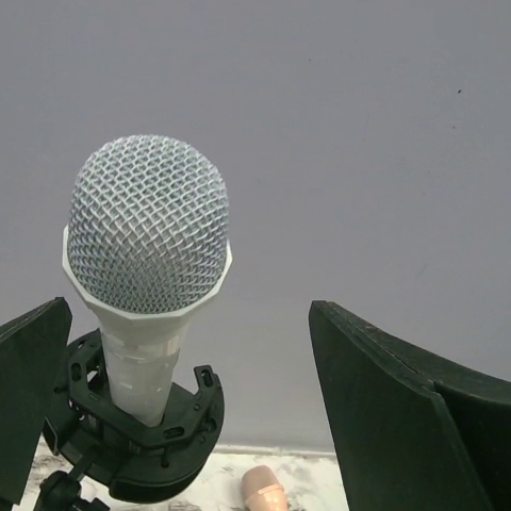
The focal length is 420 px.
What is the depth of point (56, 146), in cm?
30.7
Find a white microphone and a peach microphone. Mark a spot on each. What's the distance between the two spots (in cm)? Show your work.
White microphone: pixel (146, 247), depth ≈ 9.6 cm
Peach microphone: pixel (262, 489), depth ≈ 49.0 cm
Gap in the image plane ≈ 28.4 cm
Depth gap = 49.0 - 9.6 = 39.4 cm
Straight-line distance = sqrt(gap in the image plane^2 + depth gap^2) = sqrt(28.4^2 + 39.4^2) = 48.6 cm
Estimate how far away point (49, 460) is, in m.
0.477
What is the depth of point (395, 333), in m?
0.497
